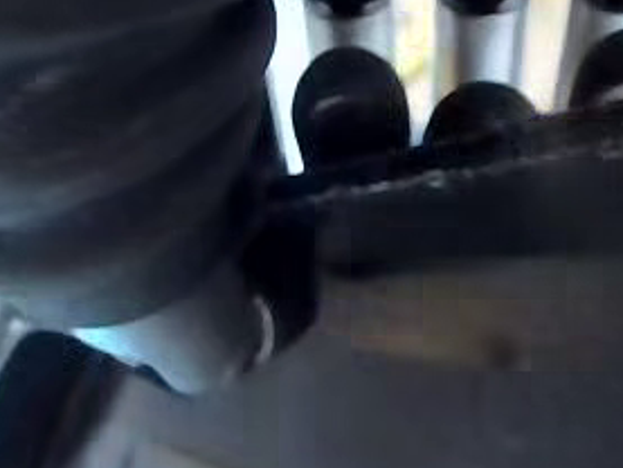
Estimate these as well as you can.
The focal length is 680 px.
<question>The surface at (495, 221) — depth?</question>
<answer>8.5 centimeters.</answer>
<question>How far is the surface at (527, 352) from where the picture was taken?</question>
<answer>8.8 centimeters.</answer>
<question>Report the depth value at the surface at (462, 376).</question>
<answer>9.4 centimeters.</answer>
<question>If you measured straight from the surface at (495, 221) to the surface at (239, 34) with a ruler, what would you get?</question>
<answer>4.0 centimeters.</answer>
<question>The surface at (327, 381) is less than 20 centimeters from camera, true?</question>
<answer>Yes.</answer>
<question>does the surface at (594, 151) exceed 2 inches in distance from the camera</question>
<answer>Yes.</answer>
